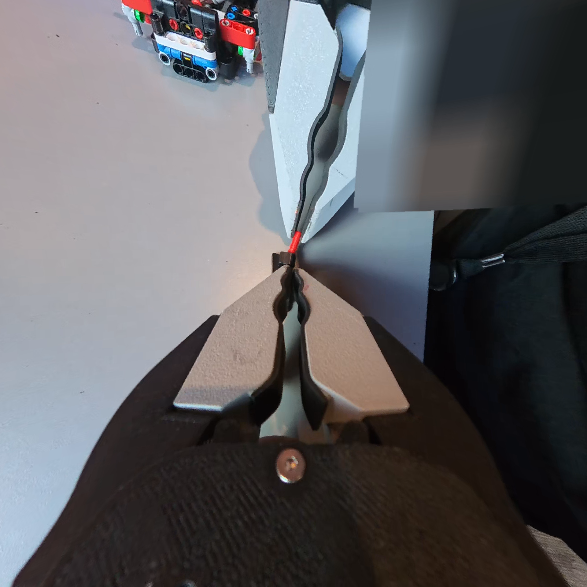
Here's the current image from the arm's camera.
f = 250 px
What's the distance from my viewpoint to the small black connector at (284, 258)? Roughly is fine. Spell it out.
=> fifteen centimetres
Which object has the greater depth, the spot at pixel (477, 239) or the desk at (111, 222)?
=> the spot at pixel (477, 239)
Depth to the spot at pixel (116, 329), please. Roughly is fine. Spell it out.
=> thirteen centimetres
How far away does the spot at pixel (216, 420) sit from the point where this was shot? Roughly is fine. Spell it out.
=> six centimetres
I want to know how far the small black connector at (284, 258) is from the desk at (111, 222). Roughly is fine. Spell it out.
=> ten centimetres
Along the viewing direction, how far away is the spot at pixel (541, 470)? Roughly is fine. Spell it out.
=> fifteen centimetres
Estimate the distance between the camera and the spot at pixel (264, 26). Roughly is fine. Spell it out.
=> eleven centimetres
How far is the spot at pixel (19, 286) from where the picture was taken? Roughly is fine. Spell it out.
=> thirteen centimetres
